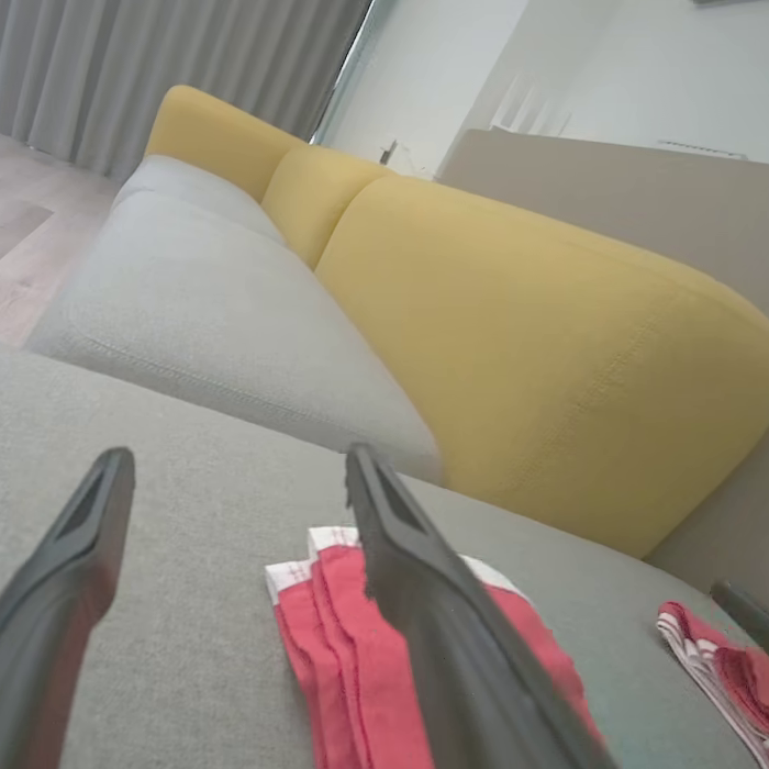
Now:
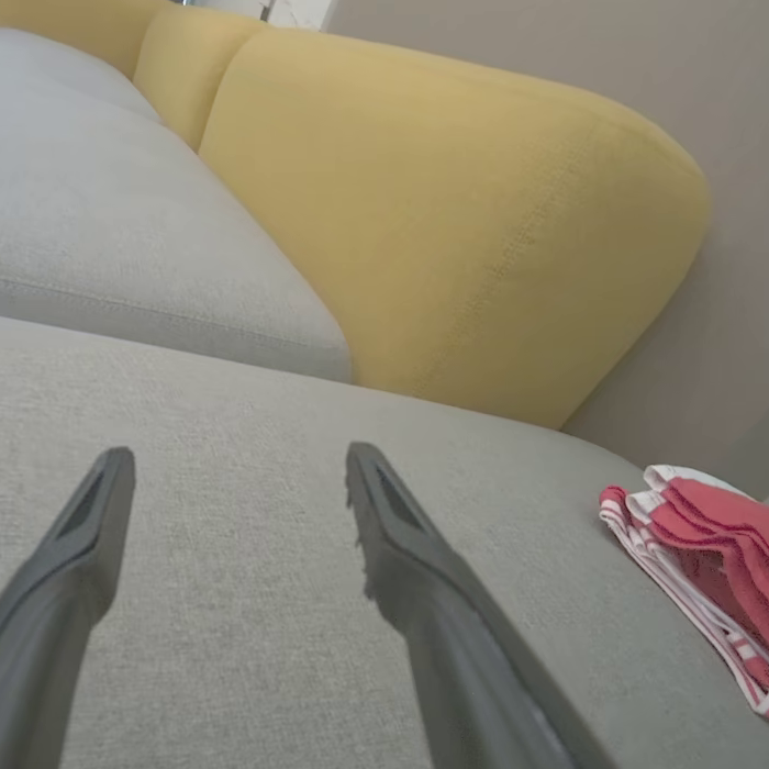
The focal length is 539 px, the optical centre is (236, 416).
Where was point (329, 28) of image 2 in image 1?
[443, 175]
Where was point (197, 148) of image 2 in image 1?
[314, 269]
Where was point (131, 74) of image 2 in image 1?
[260, 199]
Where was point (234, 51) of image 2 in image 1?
[357, 191]
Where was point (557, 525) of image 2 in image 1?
[614, 625]
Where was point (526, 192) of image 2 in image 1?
[609, 342]
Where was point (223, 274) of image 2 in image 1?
[337, 382]
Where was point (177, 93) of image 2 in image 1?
[301, 220]
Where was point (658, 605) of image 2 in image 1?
[700, 707]
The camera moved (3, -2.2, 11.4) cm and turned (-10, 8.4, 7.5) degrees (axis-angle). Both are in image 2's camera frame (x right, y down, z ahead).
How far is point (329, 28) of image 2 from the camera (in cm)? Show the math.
Match in image 1: (443, 175)
Lens distortion: too large to triangulate
Depth: about 157.1 cm
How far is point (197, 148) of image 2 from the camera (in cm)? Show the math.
Match in image 1: (314, 269)
Lens distortion: small
Without the rotation = (314, 269) rotated by (10, -8.4, -7.5) degrees = (210, 159)
Parallax in x = 210 - 197 = 13 px
Pixels from centre = 210 - 236 = -26 px
Depth = (focal length * move right - pixels from centre * move ahead) / parallax = (539 * 3 - (-26) * 11.4) / 13 = (1617 - (-296.4)) / 13 = 1913.4 / 13 = 147.2 cm
